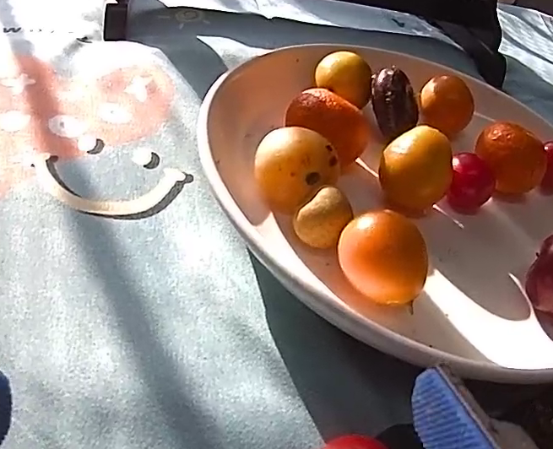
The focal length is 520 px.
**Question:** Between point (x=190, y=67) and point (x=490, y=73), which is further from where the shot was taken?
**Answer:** point (x=490, y=73)

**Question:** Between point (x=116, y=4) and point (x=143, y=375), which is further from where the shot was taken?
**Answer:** point (x=116, y=4)

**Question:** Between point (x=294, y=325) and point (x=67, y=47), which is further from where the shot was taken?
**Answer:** point (x=67, y=47)

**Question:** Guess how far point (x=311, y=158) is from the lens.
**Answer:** 8.9 in

